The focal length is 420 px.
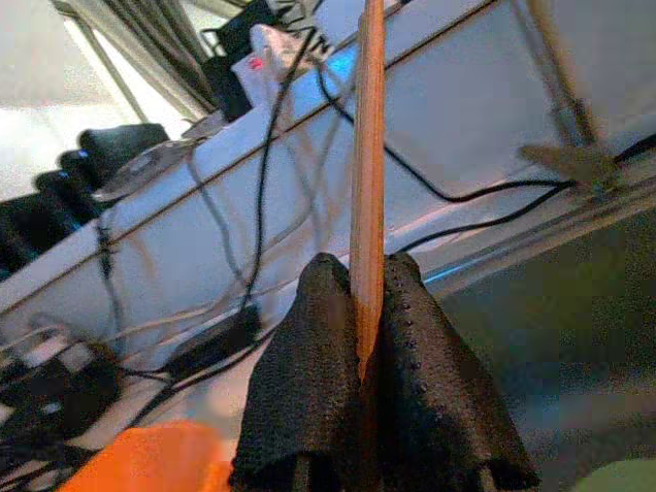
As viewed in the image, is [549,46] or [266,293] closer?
[549,46]

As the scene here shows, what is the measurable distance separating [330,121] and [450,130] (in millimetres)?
122

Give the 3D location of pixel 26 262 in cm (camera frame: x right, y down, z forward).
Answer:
(-48.0, 2.6, 64.8)

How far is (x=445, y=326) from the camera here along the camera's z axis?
7.0 cm

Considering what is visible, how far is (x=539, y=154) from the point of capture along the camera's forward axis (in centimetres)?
34.1

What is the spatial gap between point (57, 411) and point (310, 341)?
24.64 inches

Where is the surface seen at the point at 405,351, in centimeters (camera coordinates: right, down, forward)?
(1.2, 1.6, 6.5)

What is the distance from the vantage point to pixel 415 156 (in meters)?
0.43

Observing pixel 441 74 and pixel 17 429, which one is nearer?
pixel 441 74

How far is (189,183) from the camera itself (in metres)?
0.48

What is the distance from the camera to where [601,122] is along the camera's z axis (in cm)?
39.1

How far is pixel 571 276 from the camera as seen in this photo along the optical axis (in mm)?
352

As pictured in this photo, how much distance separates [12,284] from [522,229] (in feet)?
2.30

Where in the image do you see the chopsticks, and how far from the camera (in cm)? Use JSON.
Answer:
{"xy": [367, 154], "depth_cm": 9.0}

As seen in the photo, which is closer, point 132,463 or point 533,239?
point 132,463

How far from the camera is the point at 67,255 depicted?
1.861 feet

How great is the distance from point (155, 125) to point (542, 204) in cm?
59.9

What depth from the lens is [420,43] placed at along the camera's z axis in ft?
1.25
